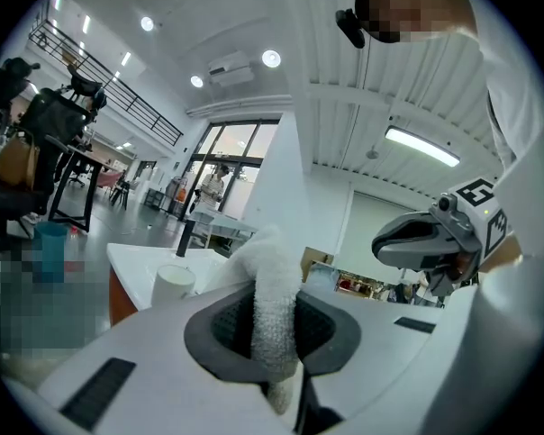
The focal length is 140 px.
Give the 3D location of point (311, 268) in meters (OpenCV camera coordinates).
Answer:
(0.737, 0.967, 2.432)

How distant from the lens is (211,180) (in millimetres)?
2599

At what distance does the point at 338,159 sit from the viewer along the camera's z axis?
2856 mm

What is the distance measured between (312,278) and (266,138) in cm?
452.3

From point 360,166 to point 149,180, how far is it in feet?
25.88

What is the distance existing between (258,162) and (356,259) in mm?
3899

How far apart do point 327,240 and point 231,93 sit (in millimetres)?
6593

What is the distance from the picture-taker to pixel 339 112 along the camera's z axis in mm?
1702

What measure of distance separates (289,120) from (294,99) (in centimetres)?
295.8

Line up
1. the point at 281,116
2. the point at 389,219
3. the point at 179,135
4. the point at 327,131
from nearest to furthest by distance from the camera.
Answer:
the point at 327,131, the point at 389,219, the point at 281,116, the point at 179,135

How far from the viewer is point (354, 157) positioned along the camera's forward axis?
2.56m

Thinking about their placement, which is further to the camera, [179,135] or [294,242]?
[179,135]

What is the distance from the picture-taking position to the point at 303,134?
7.049 feet

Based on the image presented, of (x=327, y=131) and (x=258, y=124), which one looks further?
(x=258, y=124)

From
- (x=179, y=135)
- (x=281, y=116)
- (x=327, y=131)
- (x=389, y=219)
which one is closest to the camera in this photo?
(x=327, y=131)

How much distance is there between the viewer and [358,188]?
3115mm

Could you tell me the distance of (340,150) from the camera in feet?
8.32

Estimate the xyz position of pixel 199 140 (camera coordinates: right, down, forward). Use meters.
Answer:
(-3.275, -3.475, 5.219)

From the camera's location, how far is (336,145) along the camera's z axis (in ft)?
8.05

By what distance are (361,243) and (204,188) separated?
3752 millimetres

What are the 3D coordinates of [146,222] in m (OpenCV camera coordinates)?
(-3.071, 0.149, 2.614)

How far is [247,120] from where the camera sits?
481.8cm

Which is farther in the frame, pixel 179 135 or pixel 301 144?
pixel 179 135
